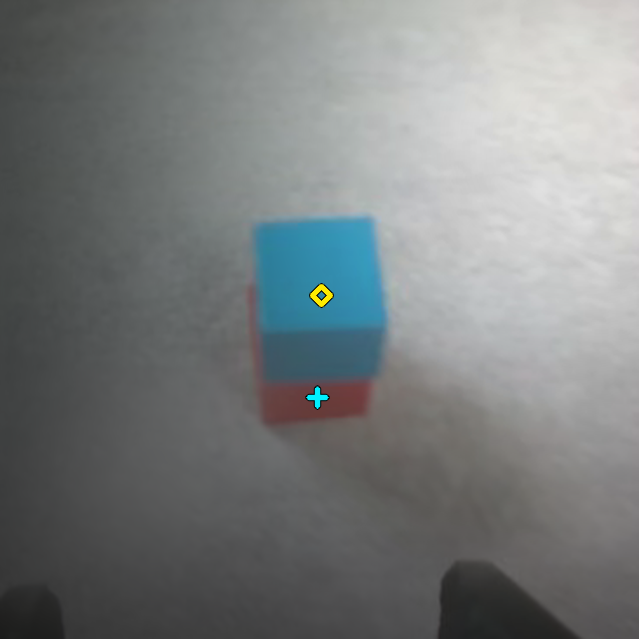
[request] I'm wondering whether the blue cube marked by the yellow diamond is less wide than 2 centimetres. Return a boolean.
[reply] false
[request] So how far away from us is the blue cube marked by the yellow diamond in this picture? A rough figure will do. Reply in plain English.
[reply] The depth is 32 centimetres.
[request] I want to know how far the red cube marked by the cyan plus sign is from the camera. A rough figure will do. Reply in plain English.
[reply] The camera is 36 centimetres from the red cube marked by the cyan plus sign.
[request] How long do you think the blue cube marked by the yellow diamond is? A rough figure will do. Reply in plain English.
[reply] Around 5 centimetres, longest side.
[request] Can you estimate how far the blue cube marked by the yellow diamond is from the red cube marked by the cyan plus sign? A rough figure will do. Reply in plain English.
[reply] Straight line: 6 centimetres.
